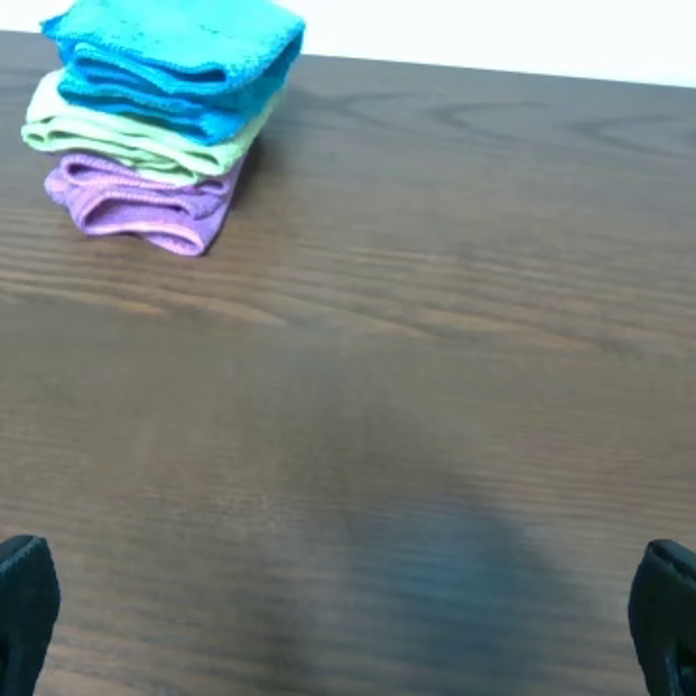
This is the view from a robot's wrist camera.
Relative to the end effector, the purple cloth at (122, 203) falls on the left.
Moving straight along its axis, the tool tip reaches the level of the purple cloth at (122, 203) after 28.0 cm.
